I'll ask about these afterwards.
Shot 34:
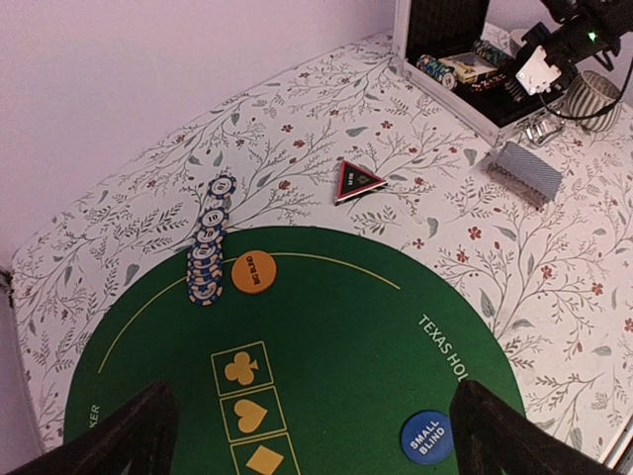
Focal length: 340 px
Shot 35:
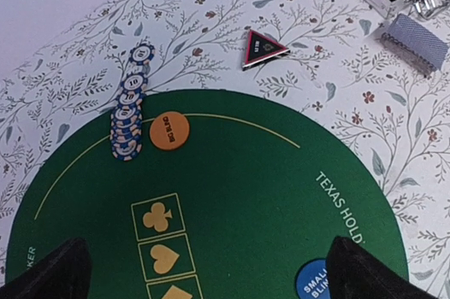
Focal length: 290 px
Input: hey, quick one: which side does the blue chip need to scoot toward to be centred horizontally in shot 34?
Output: Left.
